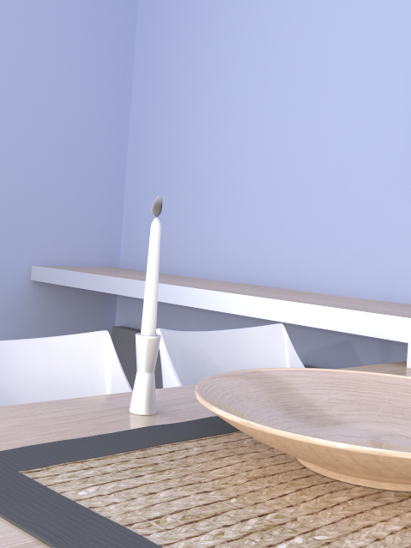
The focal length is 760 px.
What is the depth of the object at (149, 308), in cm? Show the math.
Edges: (155, 200), (142, 414)
Physical size ≈ 34.3 cm
Size in the image = √((155 − 142)² + (414 − 200)²) = 214 px
Distance from the camera = focal length × physical size ÷ size in the image = 760 × 34.3 ÷ 214 = 121.8 cm
